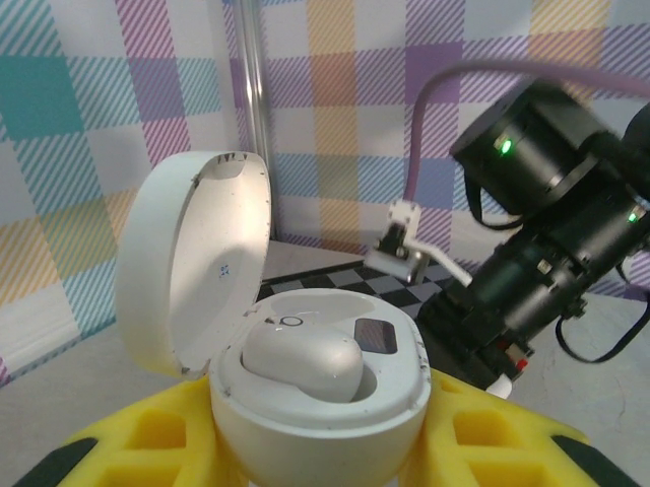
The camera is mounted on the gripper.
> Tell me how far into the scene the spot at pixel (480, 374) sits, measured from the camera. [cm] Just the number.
23.7
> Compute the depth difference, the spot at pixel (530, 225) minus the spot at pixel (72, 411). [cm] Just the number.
-14.5
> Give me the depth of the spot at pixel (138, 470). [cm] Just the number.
5.3
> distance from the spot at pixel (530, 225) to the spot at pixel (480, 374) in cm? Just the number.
10.0
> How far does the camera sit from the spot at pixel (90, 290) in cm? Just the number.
54.8
